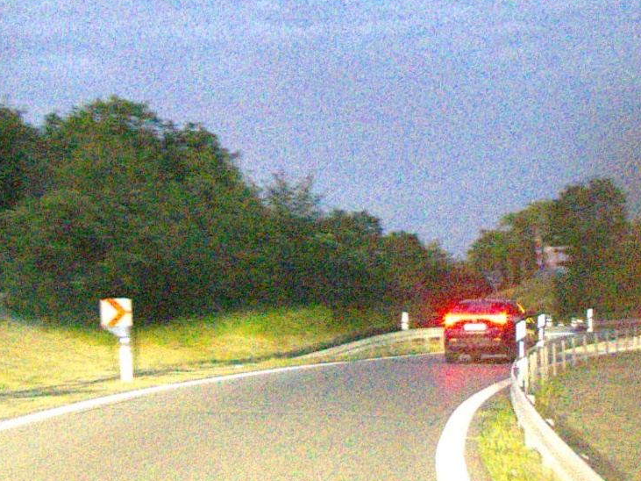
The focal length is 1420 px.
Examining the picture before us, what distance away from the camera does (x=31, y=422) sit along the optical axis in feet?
61.0

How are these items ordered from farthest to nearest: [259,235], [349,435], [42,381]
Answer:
[259,235] → [42,381] → [349,435]

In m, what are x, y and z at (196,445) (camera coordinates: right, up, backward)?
(-1.40, -2.20, -15.85)

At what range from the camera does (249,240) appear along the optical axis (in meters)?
54.9

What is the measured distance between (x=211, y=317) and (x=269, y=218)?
52.1 ft

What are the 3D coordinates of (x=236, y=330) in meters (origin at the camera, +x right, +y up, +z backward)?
(-2.76, -2.79, -46.11)

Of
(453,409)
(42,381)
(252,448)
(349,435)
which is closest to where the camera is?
(252,448)

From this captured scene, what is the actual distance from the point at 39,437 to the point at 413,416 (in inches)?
240

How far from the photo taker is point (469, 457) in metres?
15.4

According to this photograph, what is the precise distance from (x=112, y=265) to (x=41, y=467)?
22.9m

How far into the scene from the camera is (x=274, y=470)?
13578 mm

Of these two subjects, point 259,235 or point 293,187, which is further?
point 293,187

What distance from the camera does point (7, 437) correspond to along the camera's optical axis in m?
16.5

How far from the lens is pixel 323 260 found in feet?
181

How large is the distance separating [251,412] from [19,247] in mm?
16822

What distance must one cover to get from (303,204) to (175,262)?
25434 mm

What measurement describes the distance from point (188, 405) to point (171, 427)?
163 inches

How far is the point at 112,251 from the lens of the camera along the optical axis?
36.9 meters

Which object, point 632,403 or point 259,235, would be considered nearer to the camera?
point 632,403

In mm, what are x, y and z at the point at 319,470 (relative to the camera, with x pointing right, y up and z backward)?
(-10, -2146, -13846)

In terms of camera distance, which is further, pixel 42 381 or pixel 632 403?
pixel 42 381

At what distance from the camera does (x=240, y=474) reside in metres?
13.4

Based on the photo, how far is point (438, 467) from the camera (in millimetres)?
14398
